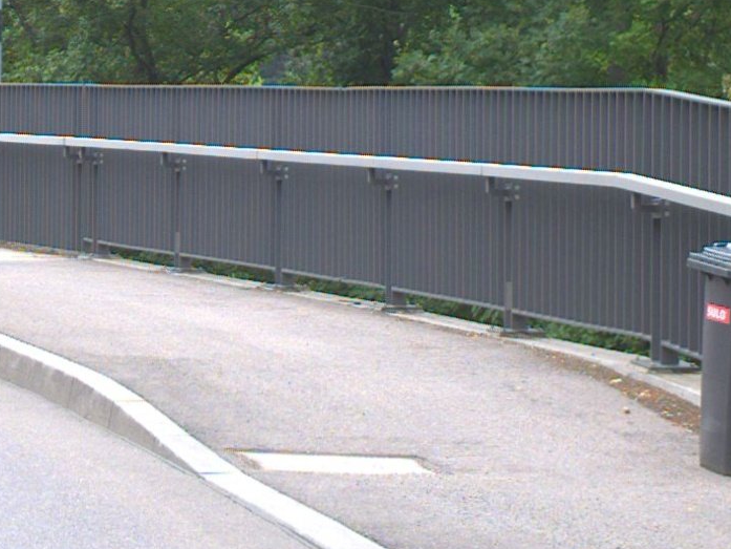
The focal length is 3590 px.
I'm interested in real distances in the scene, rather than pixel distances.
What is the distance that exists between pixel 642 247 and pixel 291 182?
613cm

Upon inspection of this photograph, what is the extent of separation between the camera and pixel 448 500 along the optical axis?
13450mm

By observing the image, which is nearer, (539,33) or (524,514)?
(524,514)

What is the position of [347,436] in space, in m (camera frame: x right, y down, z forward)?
(-0.08, 0.68, 15.31)

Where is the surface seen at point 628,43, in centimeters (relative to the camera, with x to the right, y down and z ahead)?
(213, -186, 2924)

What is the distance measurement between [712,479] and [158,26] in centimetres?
2069

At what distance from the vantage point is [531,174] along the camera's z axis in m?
18.8

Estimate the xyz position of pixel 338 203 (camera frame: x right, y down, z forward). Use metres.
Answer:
(-0.17, -0.44, 22.71)

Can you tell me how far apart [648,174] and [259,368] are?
6.89 ft

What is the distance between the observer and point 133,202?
26.9m

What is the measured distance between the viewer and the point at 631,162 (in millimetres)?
17934

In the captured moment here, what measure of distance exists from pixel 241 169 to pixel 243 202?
26 centimetres

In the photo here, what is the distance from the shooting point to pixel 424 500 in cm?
1341

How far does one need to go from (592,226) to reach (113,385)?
9.72 feet

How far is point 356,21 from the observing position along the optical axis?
32758 millimetres

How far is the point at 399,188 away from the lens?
70.2ft

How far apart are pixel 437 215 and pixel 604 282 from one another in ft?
9.12

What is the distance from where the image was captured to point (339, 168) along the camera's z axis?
74.4 ft

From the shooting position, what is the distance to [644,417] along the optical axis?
16.3 m
